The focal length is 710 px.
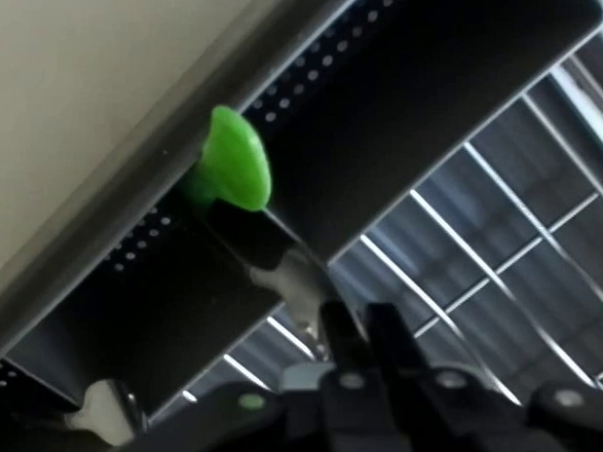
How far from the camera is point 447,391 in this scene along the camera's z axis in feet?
0.412

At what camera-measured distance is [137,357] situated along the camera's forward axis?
0.250 m

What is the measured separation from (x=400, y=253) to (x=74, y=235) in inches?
7.12

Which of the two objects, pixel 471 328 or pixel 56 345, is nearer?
pixel 56 345

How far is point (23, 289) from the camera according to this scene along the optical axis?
0.236 m

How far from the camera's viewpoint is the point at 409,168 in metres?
0.217

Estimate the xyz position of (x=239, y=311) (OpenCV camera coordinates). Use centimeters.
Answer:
(-2.1, 2.8, 23.3)

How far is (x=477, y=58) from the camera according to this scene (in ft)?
0.734

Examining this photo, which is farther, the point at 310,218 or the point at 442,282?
the point at 442,282

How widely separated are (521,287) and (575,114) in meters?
0.091

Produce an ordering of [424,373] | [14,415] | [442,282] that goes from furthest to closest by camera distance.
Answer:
[442,282], [14,415], [424,373]

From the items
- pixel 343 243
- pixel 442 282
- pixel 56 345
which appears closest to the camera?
pixel 343 243

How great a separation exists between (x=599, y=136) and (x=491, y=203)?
0.177ft

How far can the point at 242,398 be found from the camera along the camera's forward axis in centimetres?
11.7

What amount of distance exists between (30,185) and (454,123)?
9.18 inches

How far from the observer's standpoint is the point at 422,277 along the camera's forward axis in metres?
0.367

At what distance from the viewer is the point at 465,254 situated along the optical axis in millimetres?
363

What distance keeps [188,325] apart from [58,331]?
0.154 feet

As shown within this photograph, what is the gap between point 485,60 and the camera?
0.723 feet

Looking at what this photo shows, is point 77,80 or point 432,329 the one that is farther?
point 432,329

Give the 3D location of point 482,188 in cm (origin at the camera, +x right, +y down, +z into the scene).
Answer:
(8.4, -1.7, 34.7)

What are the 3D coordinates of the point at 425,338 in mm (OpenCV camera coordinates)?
(64, 59, 380)

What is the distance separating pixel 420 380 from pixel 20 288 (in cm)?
16.1
